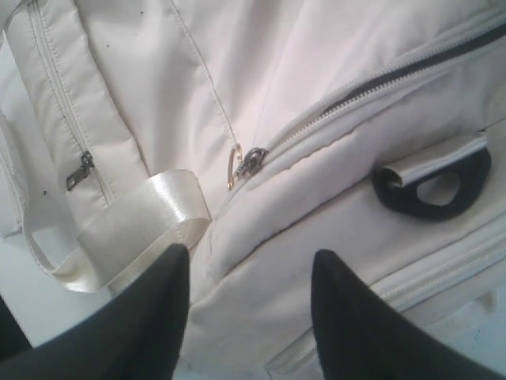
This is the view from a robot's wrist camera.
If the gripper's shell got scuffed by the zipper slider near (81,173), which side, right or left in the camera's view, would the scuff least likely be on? right
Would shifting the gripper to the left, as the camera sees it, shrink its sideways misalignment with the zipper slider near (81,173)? yes
